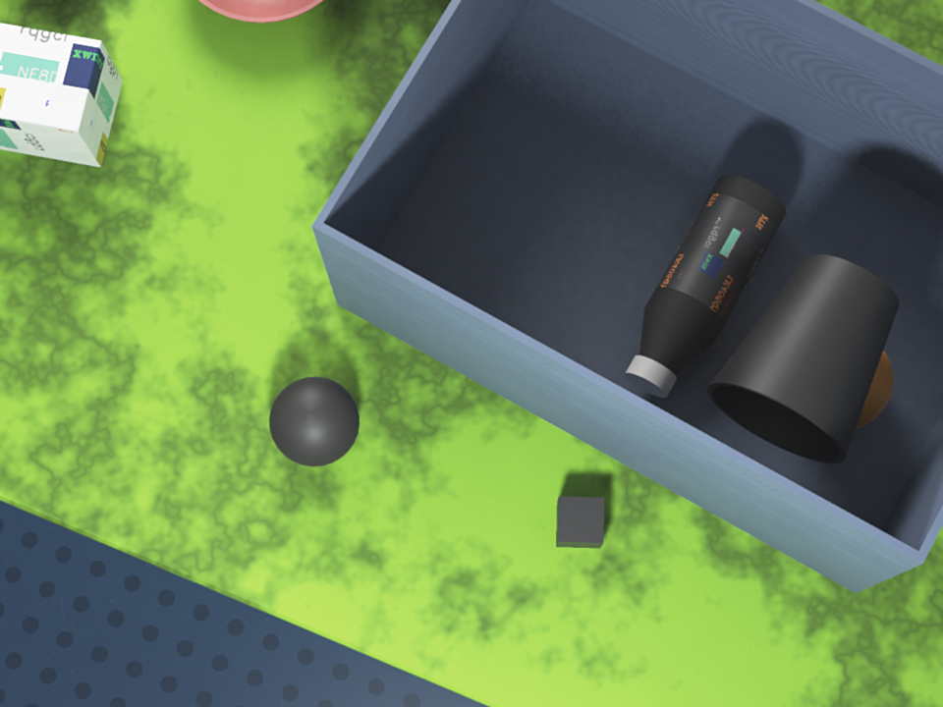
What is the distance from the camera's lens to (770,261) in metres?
1.12

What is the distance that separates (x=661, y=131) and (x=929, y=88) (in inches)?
8.02

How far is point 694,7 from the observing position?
1.06 metres

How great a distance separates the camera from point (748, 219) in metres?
1.07

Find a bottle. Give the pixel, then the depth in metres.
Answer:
[704, 280], 1.064 metres

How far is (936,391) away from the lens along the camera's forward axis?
1.10 m

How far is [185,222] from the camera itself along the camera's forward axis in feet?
3.71

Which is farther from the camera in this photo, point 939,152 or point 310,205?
point 310,205

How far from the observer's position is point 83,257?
1.13m

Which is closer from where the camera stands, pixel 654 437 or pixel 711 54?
pixel 654 437

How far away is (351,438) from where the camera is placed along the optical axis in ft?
3.47

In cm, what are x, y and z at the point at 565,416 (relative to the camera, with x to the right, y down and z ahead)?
(5.8, 3.9, 105.4)

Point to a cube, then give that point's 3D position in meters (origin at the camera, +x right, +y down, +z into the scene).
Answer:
(580, 522), at (0.067, 0.105, 1.054)

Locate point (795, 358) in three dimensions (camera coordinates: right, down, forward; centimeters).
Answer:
(18.3, 0.3, 96.2)

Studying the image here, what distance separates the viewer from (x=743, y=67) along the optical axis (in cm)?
109.6

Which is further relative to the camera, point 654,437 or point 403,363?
point 403,363

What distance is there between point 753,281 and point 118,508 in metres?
0.44

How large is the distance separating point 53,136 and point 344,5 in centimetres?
21.9

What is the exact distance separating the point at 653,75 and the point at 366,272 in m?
0.28
